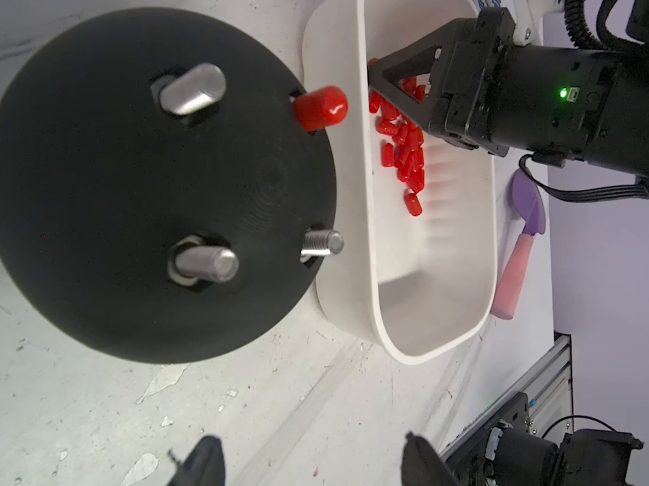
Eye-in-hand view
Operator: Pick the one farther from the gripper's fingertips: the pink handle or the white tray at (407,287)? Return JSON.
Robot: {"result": "pink handle"}
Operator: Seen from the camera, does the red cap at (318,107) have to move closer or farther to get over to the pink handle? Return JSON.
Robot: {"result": "farther"}
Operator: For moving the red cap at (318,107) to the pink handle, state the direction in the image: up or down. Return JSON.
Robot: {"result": "down"}
